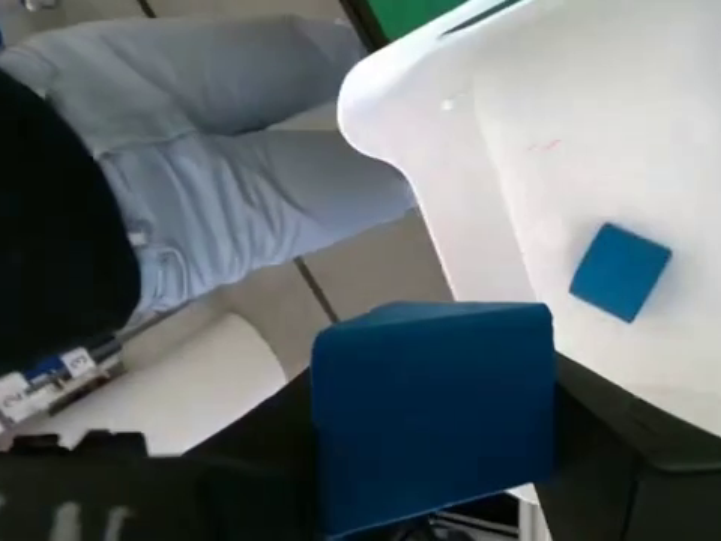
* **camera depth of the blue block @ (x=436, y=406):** 3 inches.
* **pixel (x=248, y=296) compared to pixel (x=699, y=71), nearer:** Pixel (x=699, y=71).
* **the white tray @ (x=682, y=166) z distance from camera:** 7 inches.
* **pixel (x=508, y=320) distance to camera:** 3 inches.
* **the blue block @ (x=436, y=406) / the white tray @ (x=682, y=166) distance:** 7 inches.
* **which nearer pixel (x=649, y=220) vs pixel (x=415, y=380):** Pixel (x=415, y=380).
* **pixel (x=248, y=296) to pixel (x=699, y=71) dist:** 83 inches.
